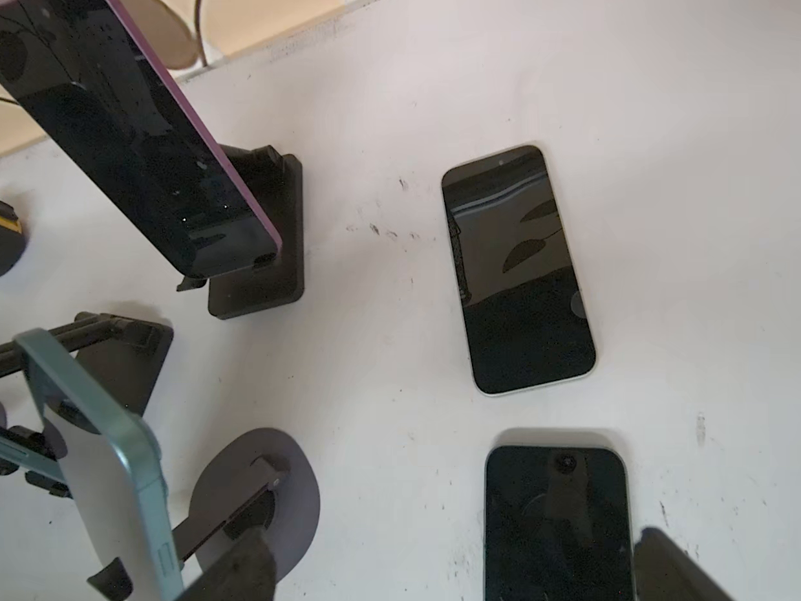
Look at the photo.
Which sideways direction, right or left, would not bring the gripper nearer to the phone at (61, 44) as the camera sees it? Right.
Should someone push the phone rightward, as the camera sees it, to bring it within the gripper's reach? Yes.
